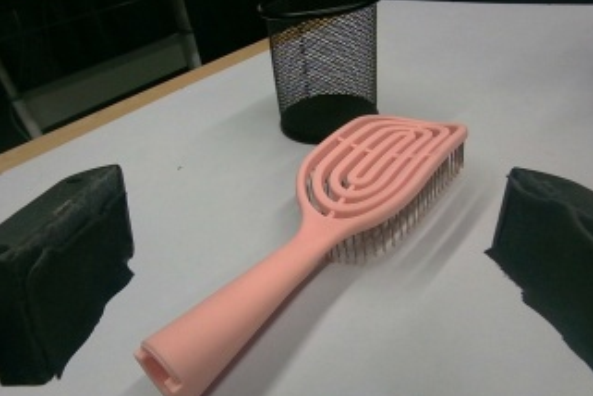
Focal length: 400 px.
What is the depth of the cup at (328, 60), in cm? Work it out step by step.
True size ≈ 7.8 cm
Edges: (274, 71), (376, 52)
Size in pixels = √((376 - 274)² + (71 - 52)²) = 104 px
Distance from the camera = focal length × true size / size in pixels = 400 × 7.8 / 104 = 30.0 cm
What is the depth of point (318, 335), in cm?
18.3
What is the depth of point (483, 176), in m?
0.258
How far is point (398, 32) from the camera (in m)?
0.522
